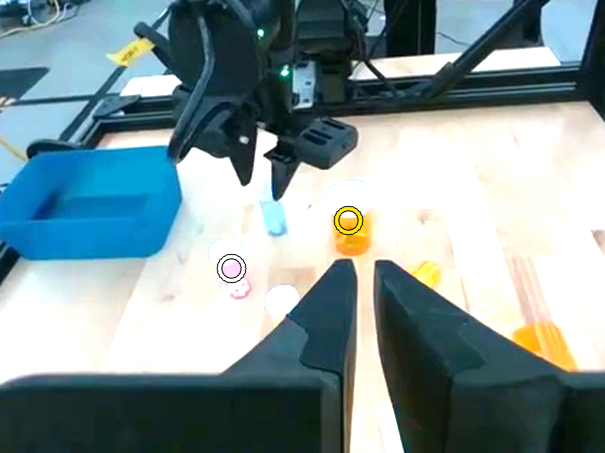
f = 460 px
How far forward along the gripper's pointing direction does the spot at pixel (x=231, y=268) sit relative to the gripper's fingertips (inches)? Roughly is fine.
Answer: 11
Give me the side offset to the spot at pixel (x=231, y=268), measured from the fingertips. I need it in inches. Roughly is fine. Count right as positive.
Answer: -4
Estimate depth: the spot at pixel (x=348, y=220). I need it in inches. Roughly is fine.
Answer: 17
